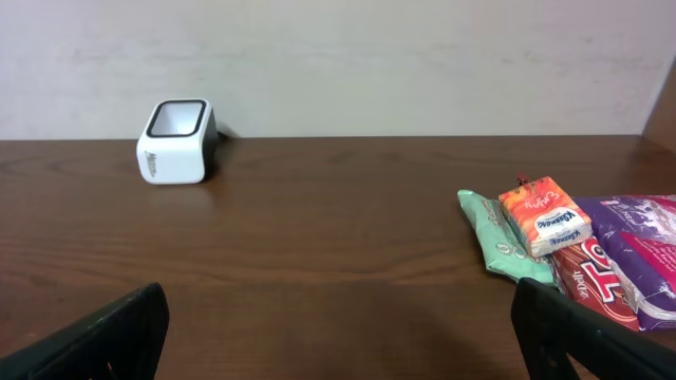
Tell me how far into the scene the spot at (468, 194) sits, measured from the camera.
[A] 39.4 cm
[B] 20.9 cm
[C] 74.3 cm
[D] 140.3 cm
A

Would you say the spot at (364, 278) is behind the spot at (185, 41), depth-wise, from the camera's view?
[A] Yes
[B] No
B

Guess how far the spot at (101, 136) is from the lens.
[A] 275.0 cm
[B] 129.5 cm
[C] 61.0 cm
C

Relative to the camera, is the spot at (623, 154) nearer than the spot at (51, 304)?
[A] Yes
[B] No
B

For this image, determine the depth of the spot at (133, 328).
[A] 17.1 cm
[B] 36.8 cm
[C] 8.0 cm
C

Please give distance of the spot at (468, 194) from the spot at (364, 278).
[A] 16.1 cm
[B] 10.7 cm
A

